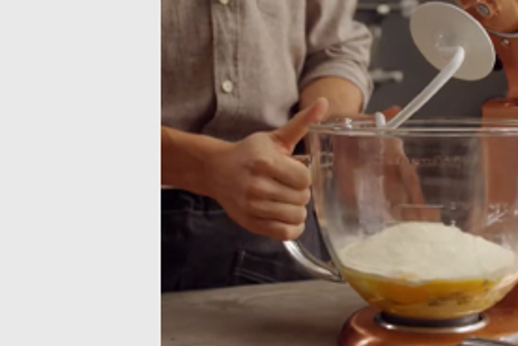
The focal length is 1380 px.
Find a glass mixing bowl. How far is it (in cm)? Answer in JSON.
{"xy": [432, 210], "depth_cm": 119.4}
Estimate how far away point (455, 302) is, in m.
1.203
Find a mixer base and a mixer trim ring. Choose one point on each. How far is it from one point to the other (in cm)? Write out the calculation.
Mixer base: pixel (417, 337), depth ~ 120.5 cm
Mixer trim ring: pixel (432, 326), depth ~ 121.7 cm
Difference in the image plane ~ 1.5 cm
Depth difference = 121.7 - 120.5 = 1.2 cm
Straight-line distance = sqrt(difference in the image plane**2 + depth difference**2) = sqrt(1.5**2 + 1.2**2) = 1.9 cm
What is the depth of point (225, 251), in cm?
171.4
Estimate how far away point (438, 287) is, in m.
1.184
